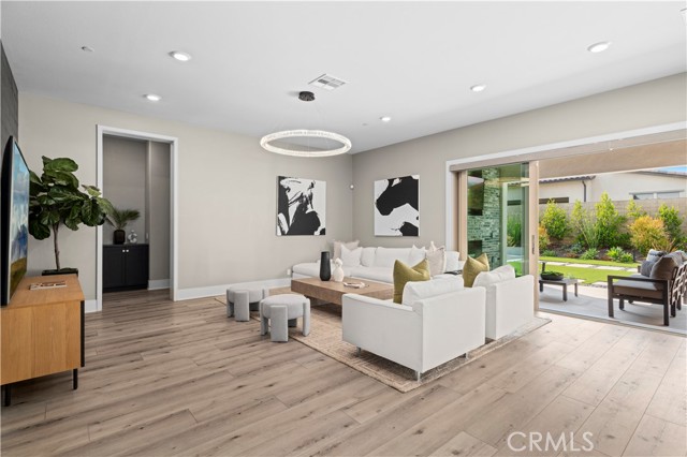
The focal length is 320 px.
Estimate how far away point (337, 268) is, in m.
5.11
